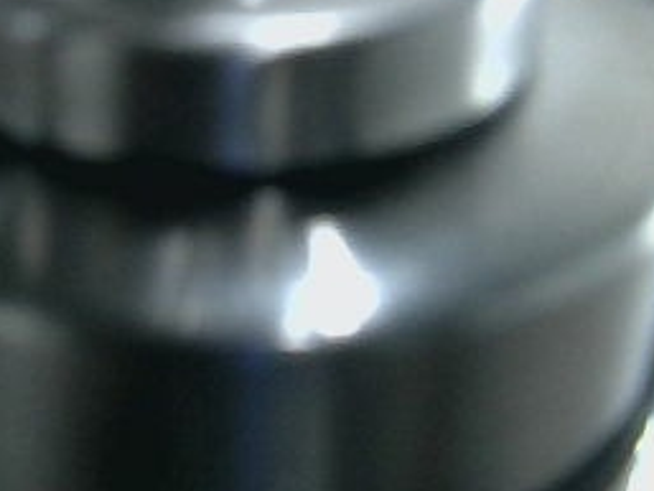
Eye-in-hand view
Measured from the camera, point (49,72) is 15.0 cm away.
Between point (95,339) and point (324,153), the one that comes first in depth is point (95,339).
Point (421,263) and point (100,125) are 5.2 cm apart.
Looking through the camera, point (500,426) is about 19.5 cm away.
